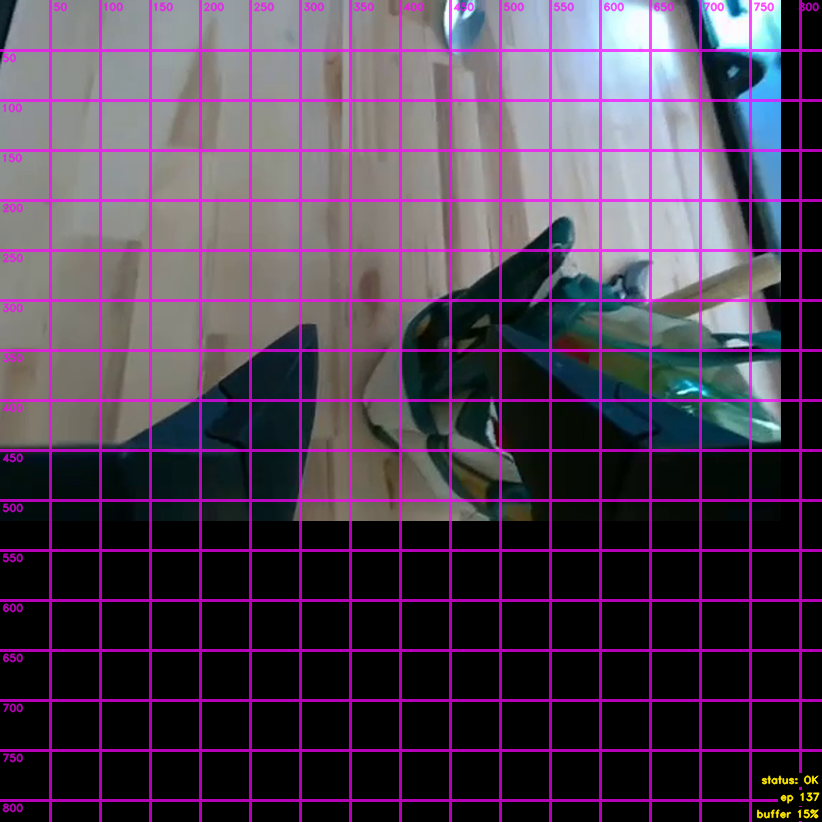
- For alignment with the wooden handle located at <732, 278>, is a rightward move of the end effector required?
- yes
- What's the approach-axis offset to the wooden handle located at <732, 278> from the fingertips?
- 5.9 in
